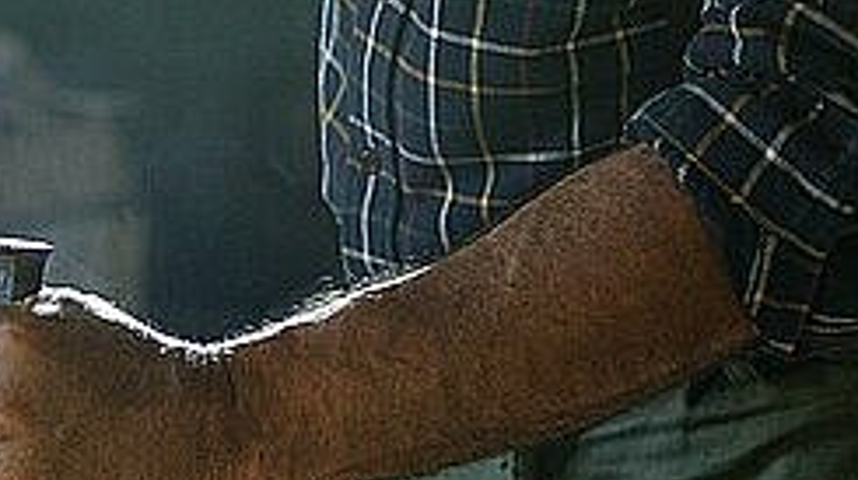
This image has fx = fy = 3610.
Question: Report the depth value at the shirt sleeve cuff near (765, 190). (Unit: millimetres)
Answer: 1186

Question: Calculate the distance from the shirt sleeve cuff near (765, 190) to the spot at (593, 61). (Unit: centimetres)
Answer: 13.3

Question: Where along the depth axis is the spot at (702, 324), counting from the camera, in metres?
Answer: 1.207

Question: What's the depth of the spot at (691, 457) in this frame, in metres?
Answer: 1.319

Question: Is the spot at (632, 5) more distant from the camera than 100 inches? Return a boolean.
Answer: false

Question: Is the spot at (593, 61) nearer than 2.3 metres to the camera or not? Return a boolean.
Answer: true

